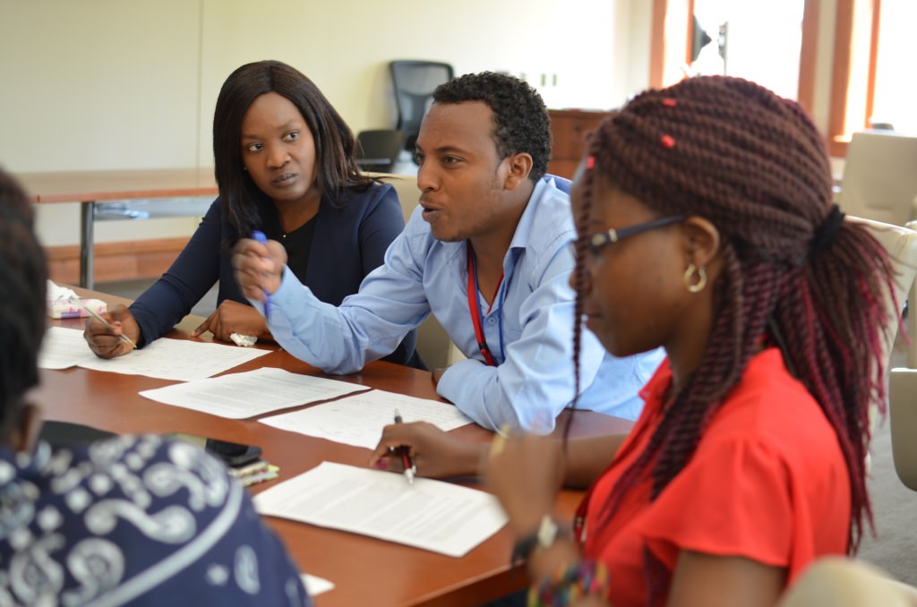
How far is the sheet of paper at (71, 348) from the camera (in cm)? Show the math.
Opposite edges: (40, 357), (96, 357)
Actual size: about 11.8 cm
Size in the image = 96 - 40 = 56 px
Focal length: about 1050 px
Depth = focal length * actual size / size in the image = 1050 * 11.8 / 56 = 221.2 cm
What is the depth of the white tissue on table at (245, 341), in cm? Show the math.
Opposite edges: (229, 337), (256, 342)
Actual size: about 6.0 cm
Size in the image = sqrt((256 - 229)^2 + (342 - 337)^2) = 27 px
Depth = focal length * actual size / size in the image = 1050 * 6.0 / 27 = 233.3 cm
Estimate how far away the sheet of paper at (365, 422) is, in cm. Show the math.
Opposite edges: (260, 420), (470, 422)
Actual size: about 36.1 cm
Size in the image = sqrt((470 - 260)^2 + (422 - 420)^2) = 210 px
Depth = focal length * actual size / size in the image = 1050 * 36.1 / 210 = 180.5 cm
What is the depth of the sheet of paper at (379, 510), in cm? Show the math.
Opposite edges: (279, 483), (497, 532)
Actual size: about 30.1 cm
Size in the image = sqrt((497 - 279)^2 + (532 - 483)^2) = 223 px
Depth = focal length * actual size / size in the image = 1050 * 30.1 / 223 = 141.7 cm
